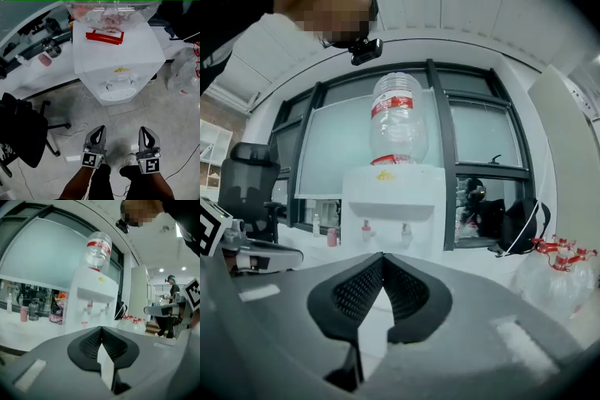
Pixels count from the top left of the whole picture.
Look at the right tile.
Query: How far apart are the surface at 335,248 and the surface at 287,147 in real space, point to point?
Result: 169.4 cm
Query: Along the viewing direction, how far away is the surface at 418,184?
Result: 29.1 cm
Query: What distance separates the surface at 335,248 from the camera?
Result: 77.4 cm
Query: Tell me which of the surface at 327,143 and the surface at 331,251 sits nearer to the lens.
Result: The surface at 331,251
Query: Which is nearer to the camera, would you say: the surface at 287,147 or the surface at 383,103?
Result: The surface at 383,103
